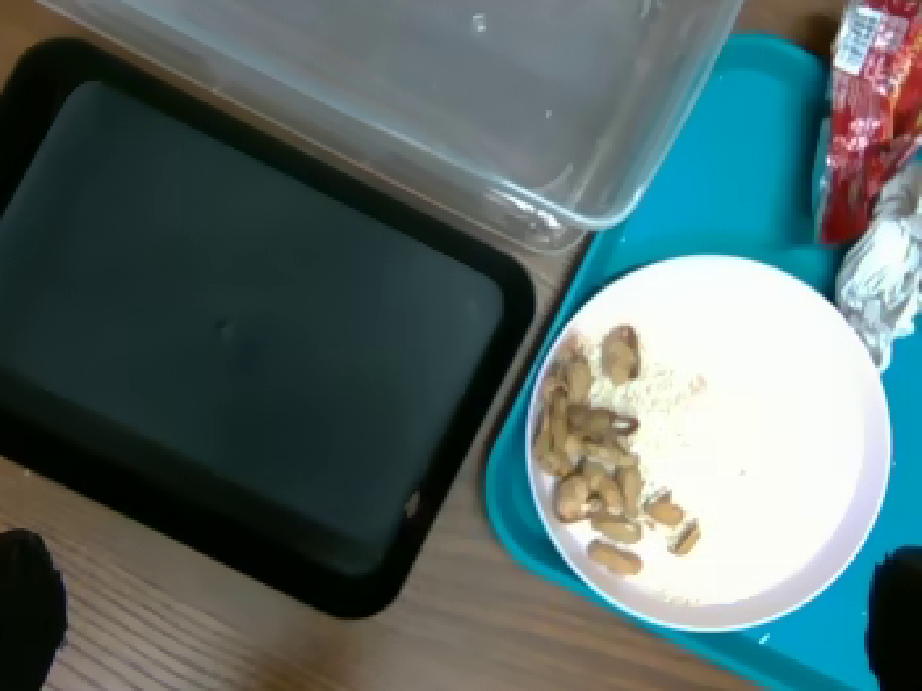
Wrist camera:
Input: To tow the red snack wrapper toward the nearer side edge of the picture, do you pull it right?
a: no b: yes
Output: b
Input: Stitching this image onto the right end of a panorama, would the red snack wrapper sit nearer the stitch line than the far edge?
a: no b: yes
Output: a
